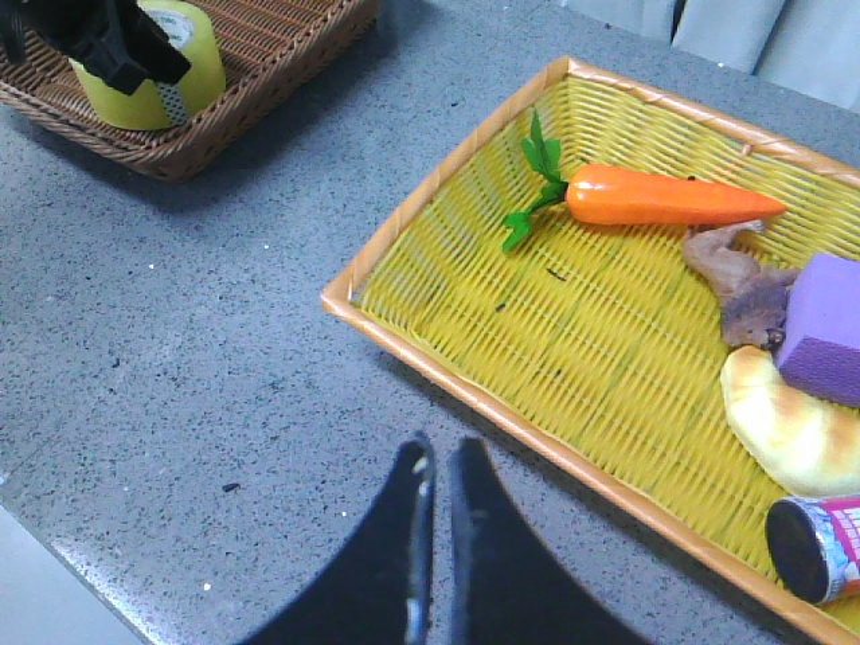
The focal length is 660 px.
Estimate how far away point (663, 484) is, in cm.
36.6
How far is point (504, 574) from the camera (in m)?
0.074
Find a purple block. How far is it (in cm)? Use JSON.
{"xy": [820, 352], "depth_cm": 36.4}
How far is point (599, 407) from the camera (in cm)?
39.2
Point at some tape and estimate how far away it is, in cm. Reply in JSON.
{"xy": [159, 106], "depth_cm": 50.7}
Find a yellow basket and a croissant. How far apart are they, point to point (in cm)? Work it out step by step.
Yellow basket: at (578, 339), depth ≈ 42.3 cm
Croissant: at (801, 437), depth ≈ 34.5 cm
Gap across the image ≈ 10.9 cm
Depth gap = 42.3 − 34.5 = 7.8 cm
Straight-line distance = √(gap across the image² + depth gap²) = √(10.9² + 7.8²) = 13.4 cm
